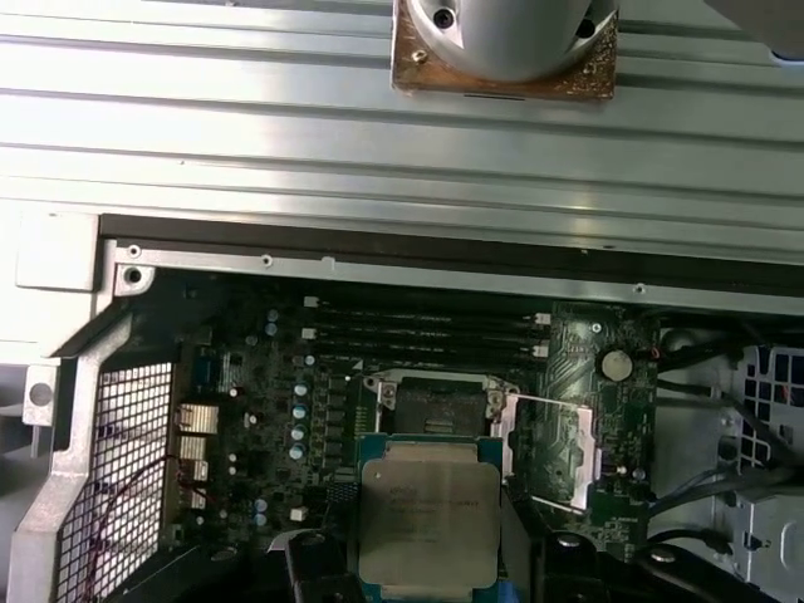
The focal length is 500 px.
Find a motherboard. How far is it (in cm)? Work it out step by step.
Pixel: (305, 369)
Edges: (176, 408), (651, 436)
Apparent size = sqrt((651 - 176)^2 + (436 - 408)^2) = 476 px
True size: about 30.5 cm
Depth = focal length * true size / apparent size = 500 * 30.5 / 476 = 32.0 cm
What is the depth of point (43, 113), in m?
0.36
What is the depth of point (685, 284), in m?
0.18
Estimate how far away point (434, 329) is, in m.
0.33
